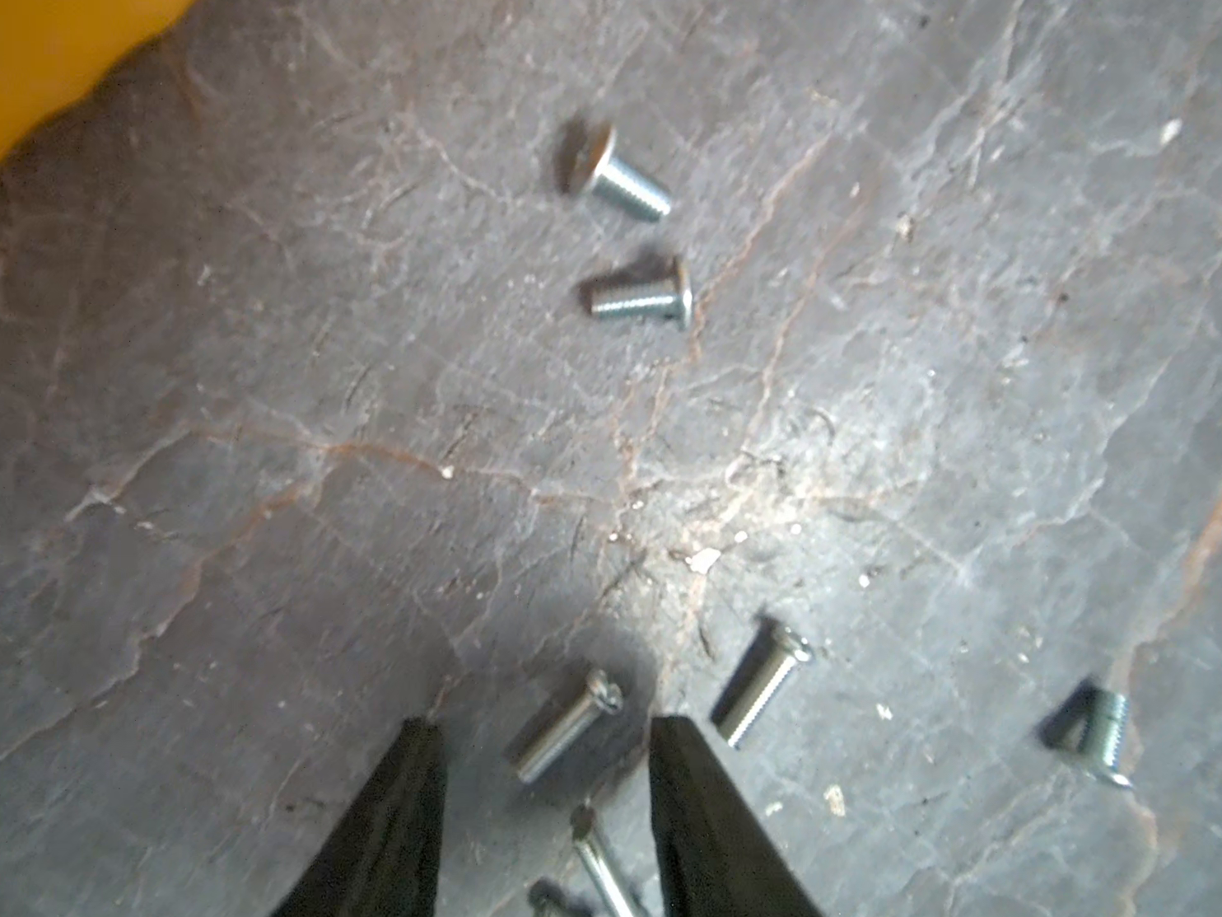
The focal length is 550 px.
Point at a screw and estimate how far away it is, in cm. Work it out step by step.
Pixel: (599, 701)
Opposite edges: (528, 783), (612, 681)
Apparent span = sqrt((612 - 528)^2 + (783 - 681)^2) = 132 px
Real span: about 2.4 cm
Depth = focal length * real span / apparent span = 550 * 2.4 / 132 = 10.0 cm
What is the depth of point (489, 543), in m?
0.094
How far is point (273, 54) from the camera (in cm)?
8.2
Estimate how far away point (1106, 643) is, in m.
0.109
